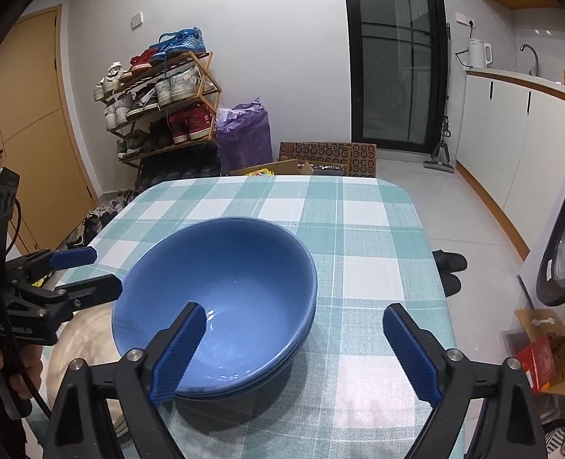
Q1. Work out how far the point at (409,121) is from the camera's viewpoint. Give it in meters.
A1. about 1.516 meters

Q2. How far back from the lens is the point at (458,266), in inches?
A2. about 30.5 inches

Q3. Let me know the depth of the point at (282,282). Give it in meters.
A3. about 0.216 meters

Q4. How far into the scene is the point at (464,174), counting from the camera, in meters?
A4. about 1.403 meters

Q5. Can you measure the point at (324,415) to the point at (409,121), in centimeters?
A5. about 194.4 centimeters

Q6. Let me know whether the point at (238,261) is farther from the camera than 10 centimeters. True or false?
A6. true

